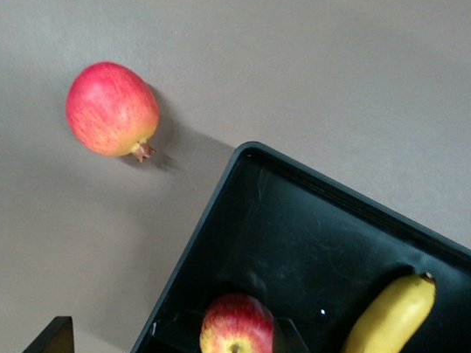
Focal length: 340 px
**Question:** From the camera's view, which side of the apple should I push, right or left, to slide it away from the pinkish-red fruit at (112,108)?
**Answer:** left

**Question:** The arm nudges the pinkish-red fruit at (112,108) directly toward the apple. In which image direction does the pinkish-red fruit at (112,108) move, right or left?
**Answer:** right

**Question:** If a loop walks image rows from top to bottom, which of the apple or the pinkish-red fruit at (112,108) does it hit last?
**Answer:** the apple

**Question:** When listing objects in order starting from the image's left edge, does the banana come before or after the gripper?
**Answer:** after

**Question:** Which direction, left or right, do you sweep the banana to get it closer to the gripper, as the camera sees it?
**Answer:** left

**Question:** Viewing this photo on a small screen that starts at the top and scrolls down, which of the banana or the pinkish-red fruit at (112,108) comes into view last?
**Answer:** the banana

